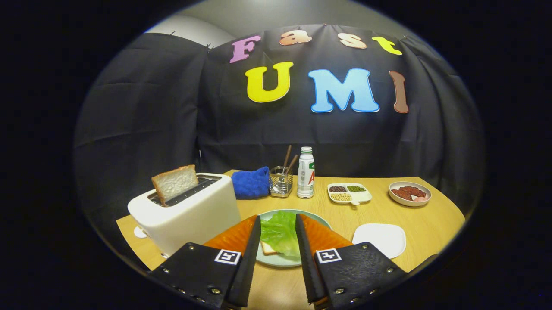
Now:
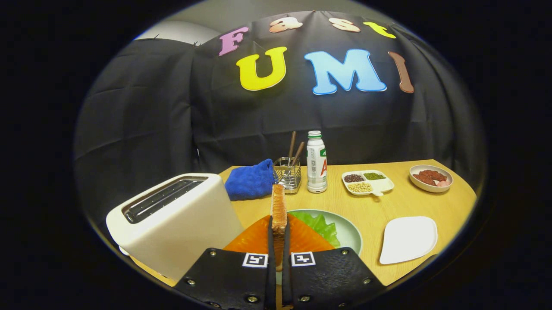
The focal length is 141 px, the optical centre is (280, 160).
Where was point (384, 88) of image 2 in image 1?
[377, 108]
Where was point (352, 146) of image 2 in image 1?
[341, 160]
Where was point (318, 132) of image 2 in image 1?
[309, 148]
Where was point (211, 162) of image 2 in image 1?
[212, 164]
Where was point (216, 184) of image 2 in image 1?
[227, 184]
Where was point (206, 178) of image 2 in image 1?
[219, 178]
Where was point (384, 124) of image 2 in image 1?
[373, 142]
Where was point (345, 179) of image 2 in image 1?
[330, 189]
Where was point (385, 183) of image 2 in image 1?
[364, 195]
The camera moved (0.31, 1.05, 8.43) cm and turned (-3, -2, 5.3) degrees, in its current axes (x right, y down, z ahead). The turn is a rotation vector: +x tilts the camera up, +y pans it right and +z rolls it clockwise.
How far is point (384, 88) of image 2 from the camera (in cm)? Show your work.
Match in image 1: (377, 108)
Lens distortion: too large to triangulate
Depth by eye: about 43.7 cm
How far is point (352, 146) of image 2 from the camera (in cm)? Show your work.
Match in image 1: (341, 160)
Lens distortion: too large to triangulate
Depth by eye: about 59.5 cm
